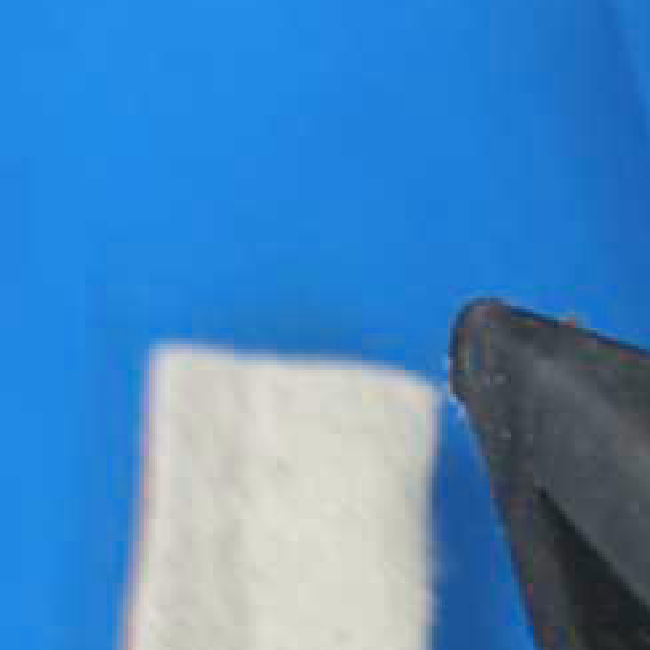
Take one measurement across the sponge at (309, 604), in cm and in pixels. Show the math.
Actual span ≈ 5.6 cm
Endpoints: (131, 594), (432, 612)
Apparent span = sqrt((432 - 131)^2 + (612 - 594)^2) = 302 px
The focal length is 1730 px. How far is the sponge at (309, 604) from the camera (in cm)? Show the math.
Depth = focal length * actual span / apparent span = 1730 * 5.6 / 302 = 32.1 cm
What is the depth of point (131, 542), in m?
0.350
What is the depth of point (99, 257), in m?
0.377
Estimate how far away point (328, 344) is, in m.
0.372
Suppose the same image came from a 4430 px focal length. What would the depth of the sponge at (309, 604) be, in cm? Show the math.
Depth = focal length * actual span / apparent span = 4430 * 5.6 / 302 = 82.1 cm
